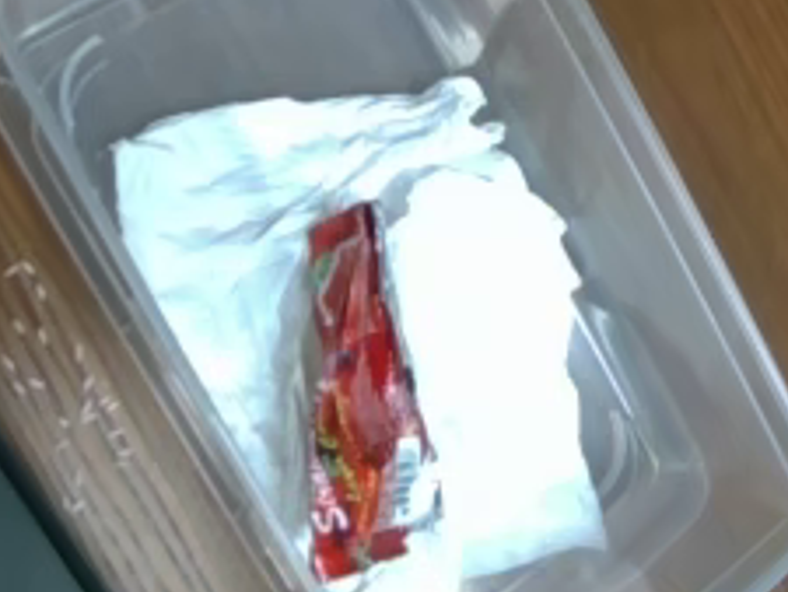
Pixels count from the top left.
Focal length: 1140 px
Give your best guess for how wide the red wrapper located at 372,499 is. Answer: 3.7cm
